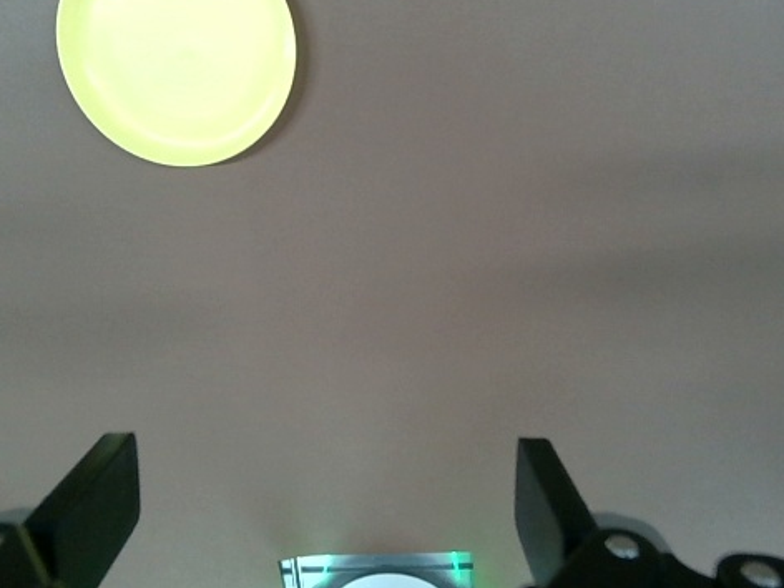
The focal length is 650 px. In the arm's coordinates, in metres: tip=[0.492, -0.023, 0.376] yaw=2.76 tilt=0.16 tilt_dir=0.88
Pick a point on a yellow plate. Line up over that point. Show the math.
Yellow plate: at (175, 30)
Spot straight below the gripper: (380, 169)
Offset right in the image ≈ -0.160 m
Offset up in the image ≈ 0.111 m
Image right, in the arm's axes = (cos(yaw), sin(yaw)) = (cos(2.76), sin(2.76)) = (-0.928, 0.372)
Image up, in the arm's axes = (-sin(yaw), cos(yaw)) = (-0.372, -0.928)
Move = offset right · image right + offset up · image up = -0.160 · (-0.928, 0.372) + 0.111 · (-0.372, -0.928) = (0.107, -0.163) m
Target = tip + move = (0.492, -0.023) + (0.107, -0.163) = (0.599, -0.186) m
Length of the move = √(0.107² + (-0.163)²) = 0.195 m
Lined up before the move (within 0.02 m)? 0.195 ≥ 0.02, so no
